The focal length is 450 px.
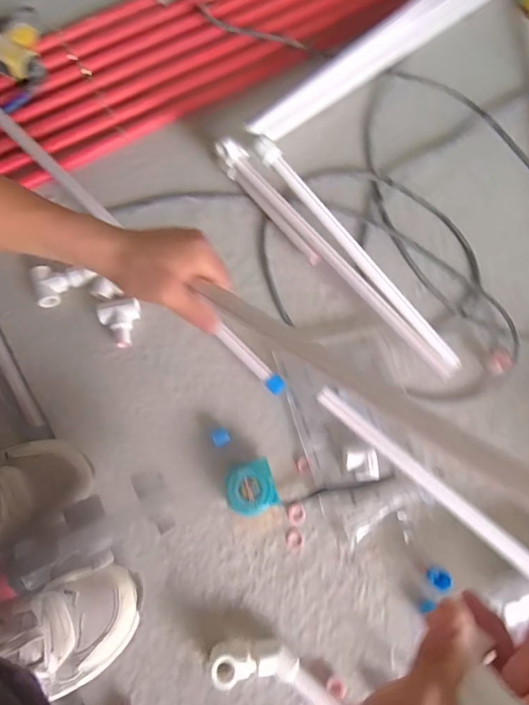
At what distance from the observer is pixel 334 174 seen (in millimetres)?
726

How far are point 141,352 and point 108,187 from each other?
279 millimetres

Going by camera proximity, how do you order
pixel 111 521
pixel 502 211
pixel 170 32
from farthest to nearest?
pixel 170 32, pixel 502 211, pixel 111 521

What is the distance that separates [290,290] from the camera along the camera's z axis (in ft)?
2.220

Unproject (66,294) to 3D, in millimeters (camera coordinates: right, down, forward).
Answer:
(-287, -85, 652)

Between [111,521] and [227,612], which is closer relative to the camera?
[111,521]

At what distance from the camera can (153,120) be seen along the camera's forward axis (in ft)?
2.410

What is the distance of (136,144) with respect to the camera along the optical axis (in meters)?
0.734

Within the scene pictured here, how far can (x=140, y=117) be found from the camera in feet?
2.424

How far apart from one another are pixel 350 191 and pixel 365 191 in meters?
0.023

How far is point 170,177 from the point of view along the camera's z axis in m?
0.723

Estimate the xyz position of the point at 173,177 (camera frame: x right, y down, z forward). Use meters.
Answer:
(-0.146, -0.281, 0.722)

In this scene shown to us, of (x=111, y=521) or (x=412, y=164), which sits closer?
(x=111, y=521)

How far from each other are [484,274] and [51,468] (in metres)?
0.650

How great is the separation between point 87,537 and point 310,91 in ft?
2.298

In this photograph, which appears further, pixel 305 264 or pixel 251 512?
pixel 305 264

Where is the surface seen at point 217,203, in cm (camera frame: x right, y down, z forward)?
(-7.4, -23.4, 70.6)

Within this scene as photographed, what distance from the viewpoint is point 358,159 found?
2.542 ft

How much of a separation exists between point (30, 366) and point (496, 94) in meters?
0.889

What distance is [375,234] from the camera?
2.308ft

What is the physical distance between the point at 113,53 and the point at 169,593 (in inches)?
33.54

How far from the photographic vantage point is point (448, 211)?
0.712 m

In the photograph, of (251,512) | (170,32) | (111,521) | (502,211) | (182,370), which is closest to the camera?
(111,521)
